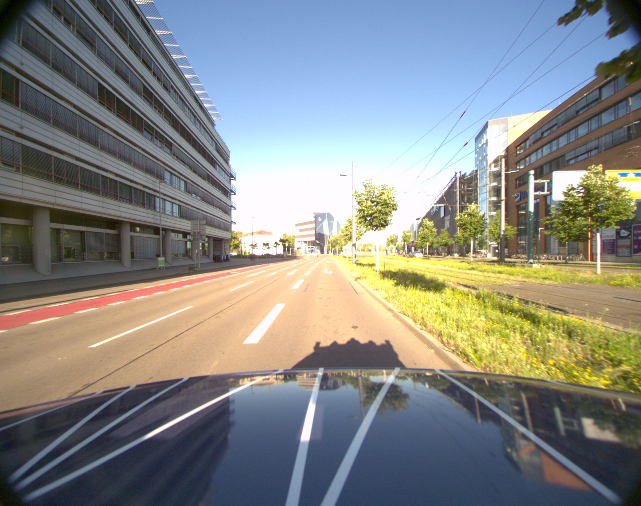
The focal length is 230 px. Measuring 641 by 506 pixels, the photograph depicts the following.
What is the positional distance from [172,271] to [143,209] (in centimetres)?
606

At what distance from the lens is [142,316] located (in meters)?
6.48

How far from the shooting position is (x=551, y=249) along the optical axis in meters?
35.9

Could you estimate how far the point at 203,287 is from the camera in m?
12.0

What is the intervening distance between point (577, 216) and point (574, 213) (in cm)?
37

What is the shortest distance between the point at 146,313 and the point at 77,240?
1485 centimetres

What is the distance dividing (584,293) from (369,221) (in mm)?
9302

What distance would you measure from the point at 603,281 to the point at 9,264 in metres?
30.6

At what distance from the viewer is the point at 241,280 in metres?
14.6

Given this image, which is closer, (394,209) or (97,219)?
(394,209)

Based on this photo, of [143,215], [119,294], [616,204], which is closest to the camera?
[119,294]

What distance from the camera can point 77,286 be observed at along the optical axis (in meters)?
12.4

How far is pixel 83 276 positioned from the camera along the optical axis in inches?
589

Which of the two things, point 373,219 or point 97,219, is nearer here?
point 373,219

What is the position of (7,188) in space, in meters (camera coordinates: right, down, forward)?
(-15.16, -3.22, 10.85)

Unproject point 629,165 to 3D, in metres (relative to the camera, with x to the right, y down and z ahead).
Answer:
(34.44, -10.03, 25.18)

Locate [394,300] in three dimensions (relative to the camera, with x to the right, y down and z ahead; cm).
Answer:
(208, 130, 646)

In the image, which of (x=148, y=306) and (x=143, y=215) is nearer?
(x=148, y=306)

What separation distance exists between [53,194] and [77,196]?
136cm

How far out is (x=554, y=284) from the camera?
11.1 meters

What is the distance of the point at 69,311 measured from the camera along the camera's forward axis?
24.6 ft

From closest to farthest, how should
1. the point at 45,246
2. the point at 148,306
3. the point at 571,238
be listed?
the point at 148,306 < the point at 45,246 < the point at 571,238

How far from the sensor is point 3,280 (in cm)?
1113
